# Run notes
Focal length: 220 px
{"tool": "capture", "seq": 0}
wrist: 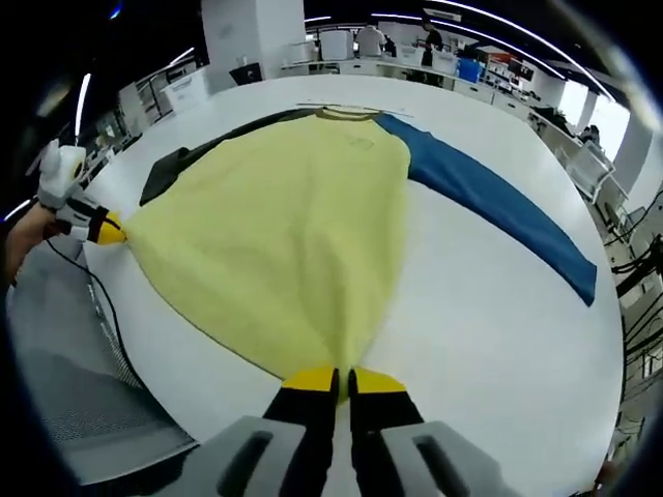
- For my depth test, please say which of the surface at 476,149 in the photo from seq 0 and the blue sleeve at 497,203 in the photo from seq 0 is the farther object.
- The surface at 476,149 in the photo from seq 0
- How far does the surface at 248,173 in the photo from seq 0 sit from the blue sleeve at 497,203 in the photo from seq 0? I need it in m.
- Approx. 0.309 m
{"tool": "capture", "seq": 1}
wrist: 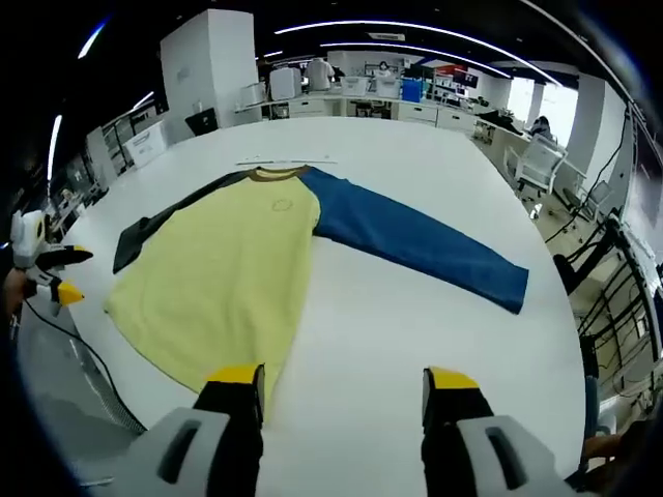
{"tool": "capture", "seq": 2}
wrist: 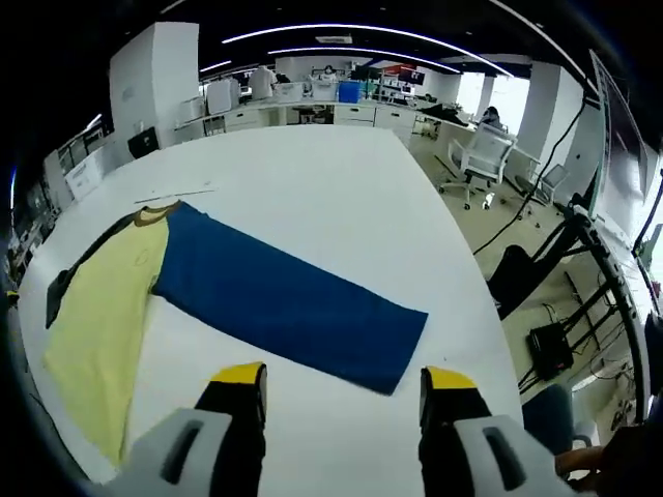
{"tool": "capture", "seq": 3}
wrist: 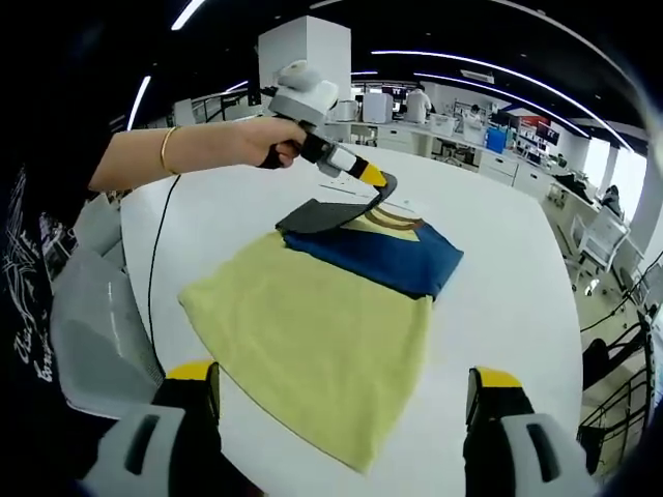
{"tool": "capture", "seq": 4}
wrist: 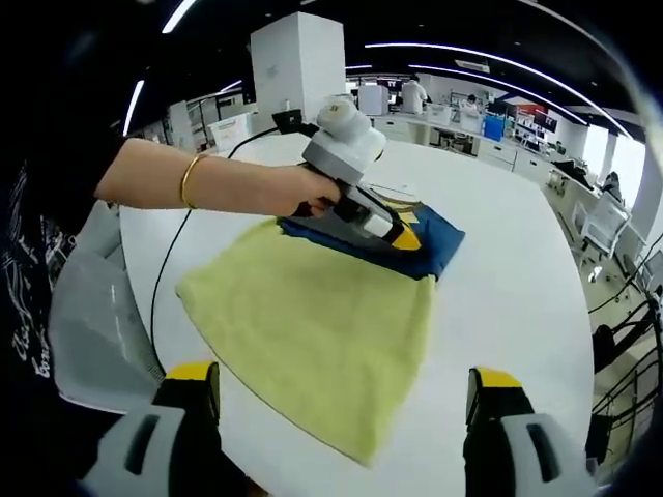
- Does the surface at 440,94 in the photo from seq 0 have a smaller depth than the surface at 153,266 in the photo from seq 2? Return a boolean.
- False
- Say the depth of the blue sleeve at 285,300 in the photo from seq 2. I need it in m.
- Approx. 0.209 m
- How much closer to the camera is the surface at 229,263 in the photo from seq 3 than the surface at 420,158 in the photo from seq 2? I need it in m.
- 2.407 m
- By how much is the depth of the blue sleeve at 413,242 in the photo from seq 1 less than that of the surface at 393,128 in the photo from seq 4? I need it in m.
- 1.703 m
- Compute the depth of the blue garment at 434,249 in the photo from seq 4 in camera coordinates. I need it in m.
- Approx. 0.312 m
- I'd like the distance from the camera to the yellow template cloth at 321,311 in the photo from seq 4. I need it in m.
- Approx. 0.256 m
